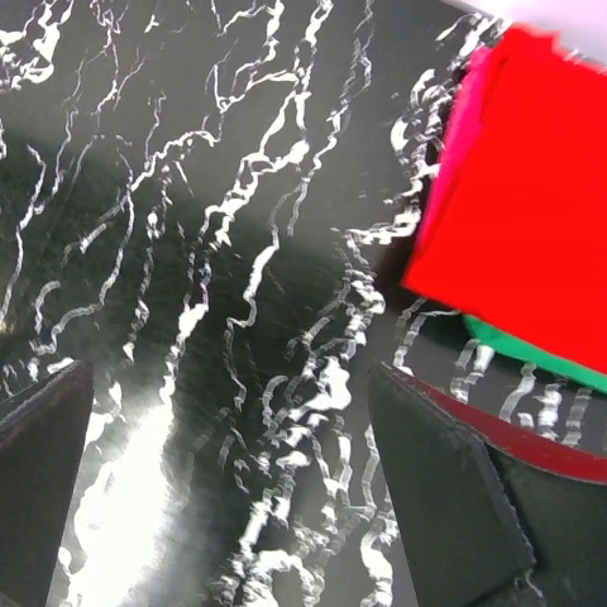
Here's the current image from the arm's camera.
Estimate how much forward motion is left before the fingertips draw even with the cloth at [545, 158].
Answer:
22.1cm
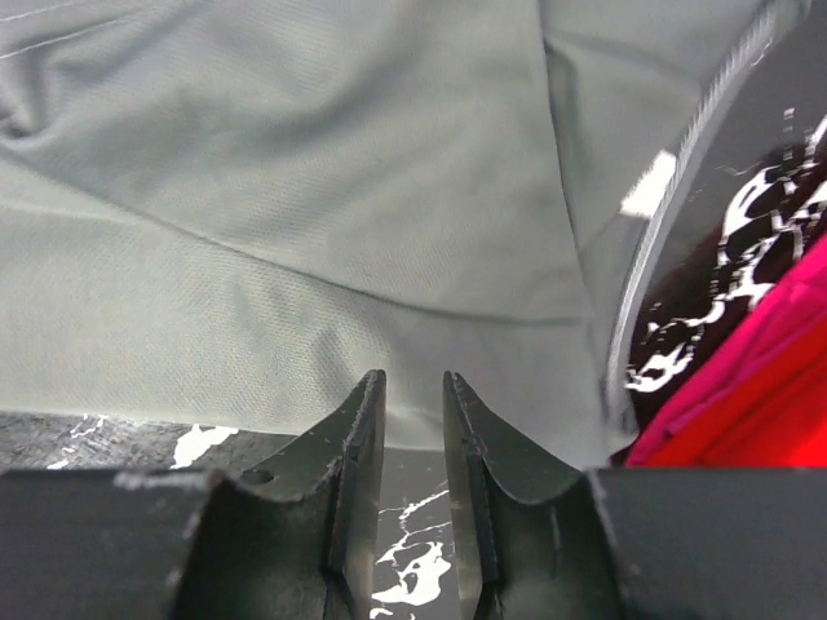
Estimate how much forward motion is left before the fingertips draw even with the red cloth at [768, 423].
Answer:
0.6cm
